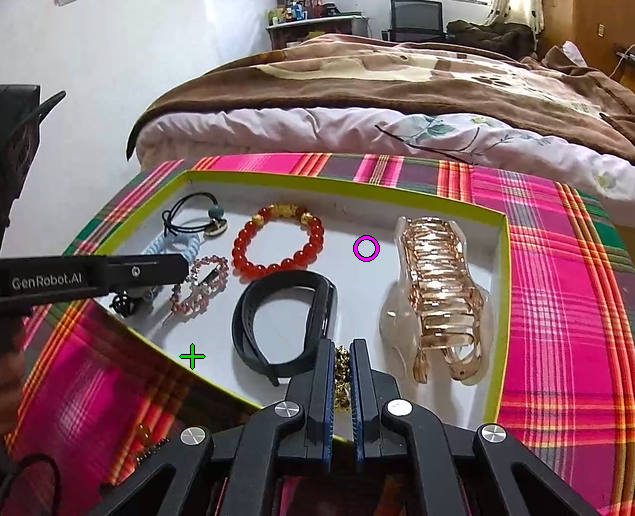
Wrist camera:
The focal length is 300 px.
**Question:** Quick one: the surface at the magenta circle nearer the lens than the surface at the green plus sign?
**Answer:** No

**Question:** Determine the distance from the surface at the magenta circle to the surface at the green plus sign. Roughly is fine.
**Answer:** 130mm

